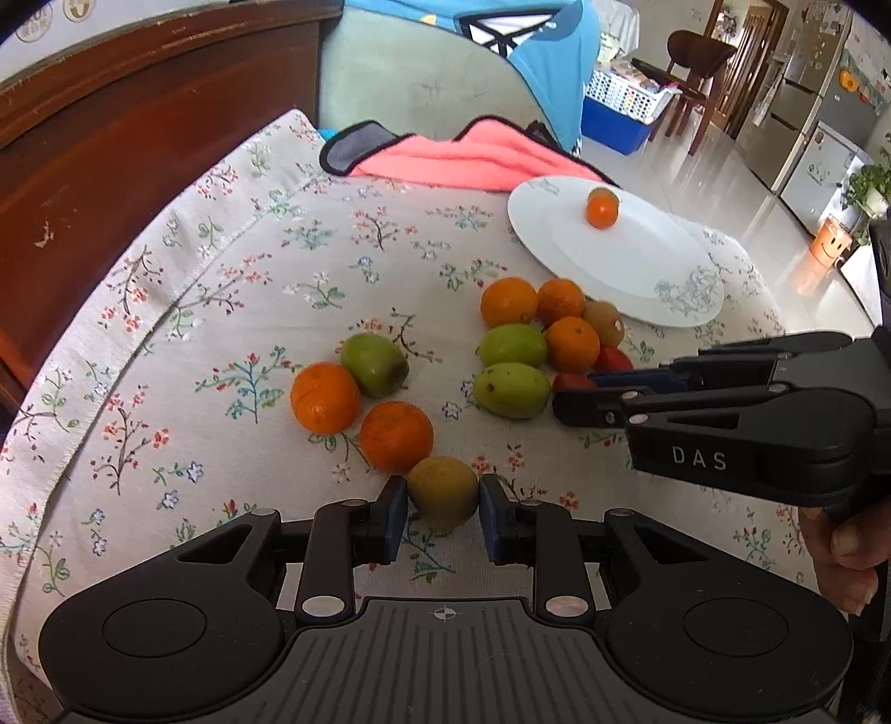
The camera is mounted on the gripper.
**Question:** To grasp the green fruit @ [512, 390], what opening width is needed (cm)? No need to be exact.
**Answer:** 4 cm

**Question:** Estimate depth: the white plate @ [645, 265]. I need it in cm. No need to be exact.
**Answer:** 32 cm

**Question:** Can you tell how far the flowered bedspread @ [156, 428] is from the camera (cm)? No need to be exact.
**Answer:** 17 cm

